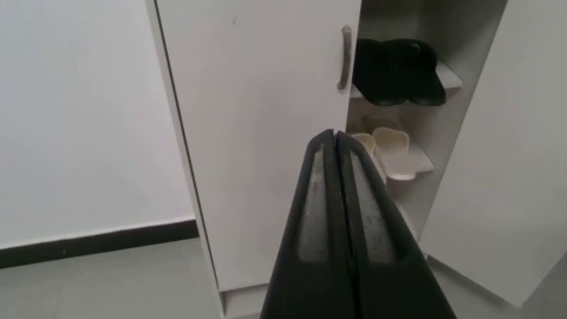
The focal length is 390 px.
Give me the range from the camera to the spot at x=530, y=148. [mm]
Somewhere near 608 millimeters.
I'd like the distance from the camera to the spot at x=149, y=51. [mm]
The camera is 740 millimeters from the spot at x=149, y=51.
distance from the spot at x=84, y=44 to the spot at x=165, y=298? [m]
0.612 meters or so.
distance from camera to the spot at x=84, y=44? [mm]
718 millimeters from the camera.
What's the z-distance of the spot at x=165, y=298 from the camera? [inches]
Estimated at 38.4 inches.
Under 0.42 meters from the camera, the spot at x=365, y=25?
no
